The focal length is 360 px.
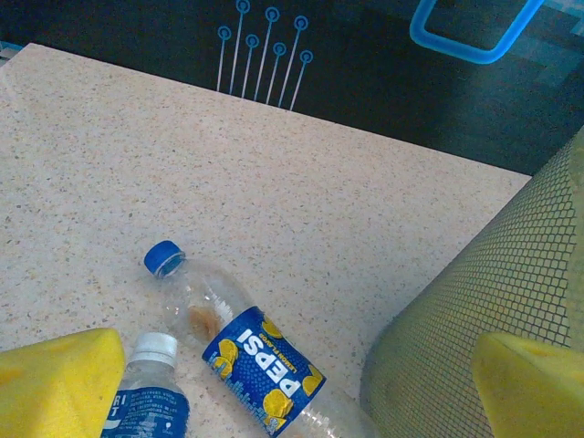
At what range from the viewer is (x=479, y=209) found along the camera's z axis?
1.657ft

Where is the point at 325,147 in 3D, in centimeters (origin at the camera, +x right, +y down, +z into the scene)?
(4.7, -10.0, 50.1)

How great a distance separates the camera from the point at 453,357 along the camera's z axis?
0.633 ft

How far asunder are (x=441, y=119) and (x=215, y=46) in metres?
0.34

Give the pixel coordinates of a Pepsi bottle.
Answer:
(260, 360)

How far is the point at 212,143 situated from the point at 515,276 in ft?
1.22

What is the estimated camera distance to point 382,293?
0.38 metres

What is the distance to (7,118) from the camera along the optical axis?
1.285 feet

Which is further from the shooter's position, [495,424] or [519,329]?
[519,329]

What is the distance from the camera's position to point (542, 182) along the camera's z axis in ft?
0.55

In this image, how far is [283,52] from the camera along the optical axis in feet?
1.54

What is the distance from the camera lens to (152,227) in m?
0.35

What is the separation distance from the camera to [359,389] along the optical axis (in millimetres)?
310

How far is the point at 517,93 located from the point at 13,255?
61.9 cm

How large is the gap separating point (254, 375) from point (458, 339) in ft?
0.44

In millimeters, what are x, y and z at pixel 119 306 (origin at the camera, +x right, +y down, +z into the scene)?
(-148, 75, 301)

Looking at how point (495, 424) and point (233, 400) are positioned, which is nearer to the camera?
point (495, 424)

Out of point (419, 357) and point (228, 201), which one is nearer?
point (419, 357)

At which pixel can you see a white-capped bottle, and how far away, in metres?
(151, 392), 0.217 metres
